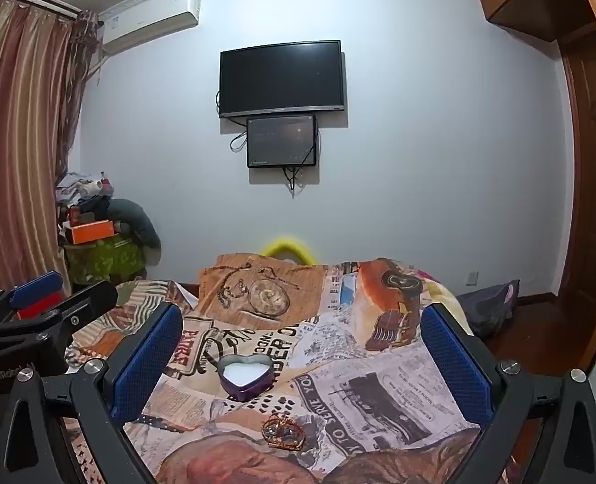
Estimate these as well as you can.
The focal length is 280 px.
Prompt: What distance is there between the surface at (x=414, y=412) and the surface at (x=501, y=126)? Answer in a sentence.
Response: I get 180.1 cm.

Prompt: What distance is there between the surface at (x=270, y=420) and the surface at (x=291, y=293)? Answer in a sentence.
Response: I get 58.0 cm.

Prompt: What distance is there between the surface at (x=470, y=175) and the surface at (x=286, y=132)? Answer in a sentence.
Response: I get 114.0 cm.

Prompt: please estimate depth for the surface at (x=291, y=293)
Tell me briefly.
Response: About 90.2 cm from the camera.

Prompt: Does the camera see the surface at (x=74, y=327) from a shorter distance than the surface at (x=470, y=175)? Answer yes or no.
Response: Yes

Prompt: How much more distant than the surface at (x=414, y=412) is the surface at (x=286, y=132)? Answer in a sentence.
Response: My estimate is 114.0 cm.

